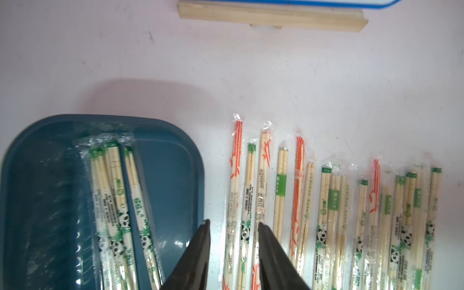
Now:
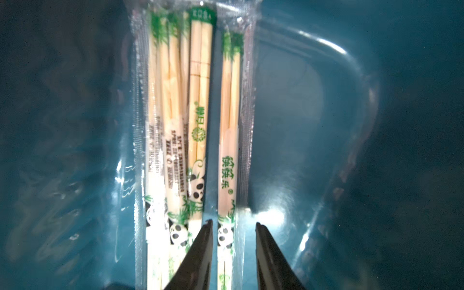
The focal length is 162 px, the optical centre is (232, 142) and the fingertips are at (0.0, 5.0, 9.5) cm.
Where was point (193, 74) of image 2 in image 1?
[112, 167]
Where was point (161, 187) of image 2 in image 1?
[103, 227]
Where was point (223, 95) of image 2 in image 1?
[128, 171]
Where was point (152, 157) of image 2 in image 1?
[98, 210]
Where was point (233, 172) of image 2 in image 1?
[141, 205]
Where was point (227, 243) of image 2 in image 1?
[147, 246]
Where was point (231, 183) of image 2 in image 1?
[141, 211]
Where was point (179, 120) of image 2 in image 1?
[108, 188]
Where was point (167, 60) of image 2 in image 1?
[99, 165]
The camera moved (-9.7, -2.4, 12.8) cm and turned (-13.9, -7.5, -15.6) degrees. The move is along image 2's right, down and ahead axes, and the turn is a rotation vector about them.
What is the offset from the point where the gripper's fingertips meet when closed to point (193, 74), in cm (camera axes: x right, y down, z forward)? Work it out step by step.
Same point in image 1: (112, 167)
Lens distortion: small
Corrected for the turn = (112, 167) rotated by (13.9, 7.5, 15.6) degrees = (144, 99)
Shift in x = 144 - 193 = -49 px
Pixels from centre = 144 - 232 = -88 px
Depth = (focal length · move right - pixels from centre · move ahead) / shift = (162 · (-9.7) - (-88) · 12.8) / (-49) = (-1571.4 - (-1126.4)) / (-49) = -445 / (-49) = 9.1 cm
Right of the camera ≈ -2.1 cm
Down from the camera ≈ -3.6 cm
From the fingertips = (right, down, depth) - fingertips = (-2.1, -3.6, 9.1) - (0.0, 5.0, 9.5) = (-2.1, -8.6, -0.4) cm
If I closed now, would that point be between the fingertips? no
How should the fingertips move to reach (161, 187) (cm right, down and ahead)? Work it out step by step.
Same point in image 1: (103, 227)
Lens distortion: small, but non-square pixels can throw off triangulation
Depth ≈ 9.6 cm
Right of the camera ≈ -4.2 cm
Down from the camera ≈ 2.5 cm
From the fingertips = (right, down, depth) - fingertips = (-4.2, 2.5, 9.6) - (0.0, 5.0, 9.5) = (-4.2, -2.5, 0.1) cm
If I closed now, would that point be between the fingertips? no
